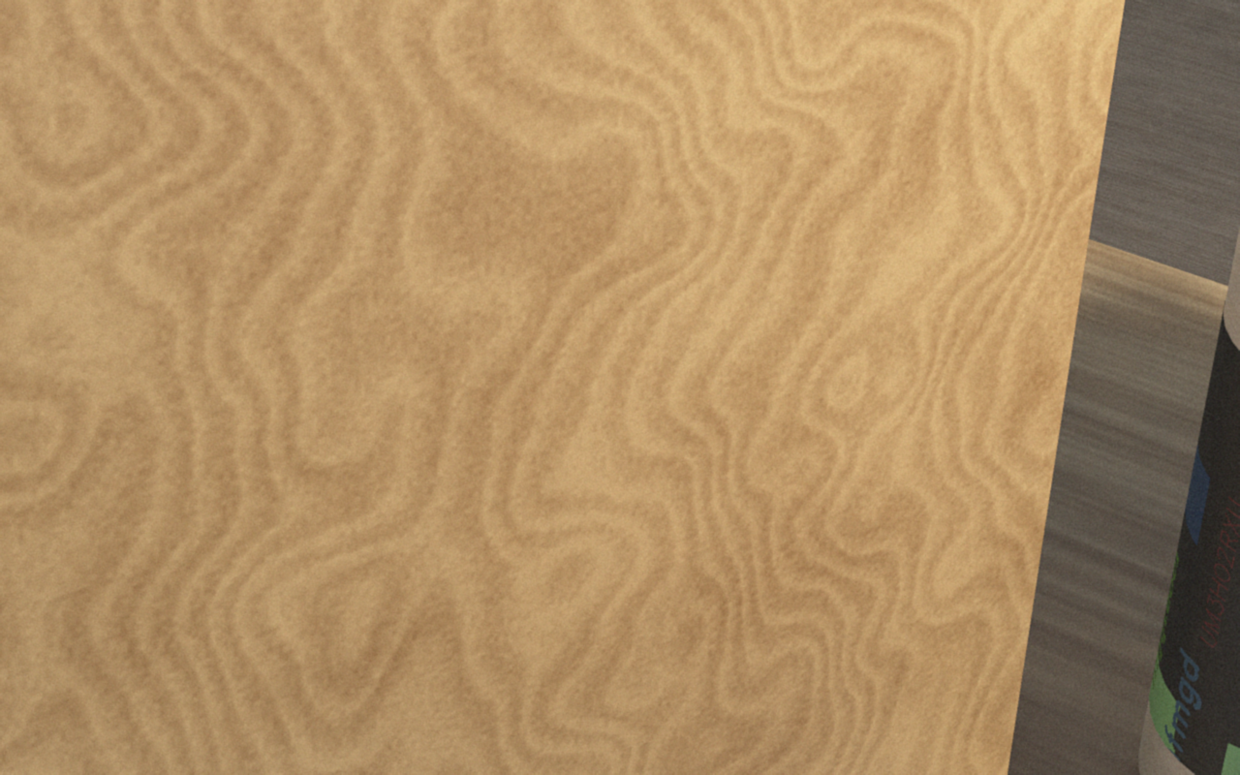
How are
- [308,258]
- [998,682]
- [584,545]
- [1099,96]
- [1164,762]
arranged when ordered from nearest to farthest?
[308,258]
[584,545]
[1099,96]
[998,682]
[1164,762]

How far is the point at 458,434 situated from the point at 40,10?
0.087 m

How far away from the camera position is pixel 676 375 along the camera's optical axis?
0.322 meters

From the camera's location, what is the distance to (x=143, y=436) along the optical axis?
0.894 ft

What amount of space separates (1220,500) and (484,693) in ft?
0.483

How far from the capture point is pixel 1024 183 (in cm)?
34.8

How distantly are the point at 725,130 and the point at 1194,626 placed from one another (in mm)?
165

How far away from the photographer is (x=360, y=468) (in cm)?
29.5

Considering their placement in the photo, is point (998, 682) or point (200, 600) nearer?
point (200, 600)

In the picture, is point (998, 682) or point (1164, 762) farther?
point (1164, 762)

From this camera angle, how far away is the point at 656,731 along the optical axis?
0.357 m

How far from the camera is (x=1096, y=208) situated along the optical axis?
2.398 metres

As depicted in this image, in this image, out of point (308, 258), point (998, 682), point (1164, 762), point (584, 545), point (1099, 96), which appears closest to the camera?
point (308, 258)

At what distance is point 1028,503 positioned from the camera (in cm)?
38.9

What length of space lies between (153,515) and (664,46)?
87 mm

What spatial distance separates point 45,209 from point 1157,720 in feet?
0.869

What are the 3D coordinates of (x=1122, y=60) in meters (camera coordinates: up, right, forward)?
(0.385, 0.591, 2.706)

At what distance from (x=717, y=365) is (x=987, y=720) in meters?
0.119

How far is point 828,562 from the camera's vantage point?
0.363 m

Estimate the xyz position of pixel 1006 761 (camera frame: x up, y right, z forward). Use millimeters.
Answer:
(-69, 71, 424)

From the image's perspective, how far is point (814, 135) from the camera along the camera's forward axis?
31.6cm

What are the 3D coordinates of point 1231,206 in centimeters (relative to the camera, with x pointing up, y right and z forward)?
(18.9, 64.1, 240.7)

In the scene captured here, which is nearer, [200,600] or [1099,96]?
[200,600]
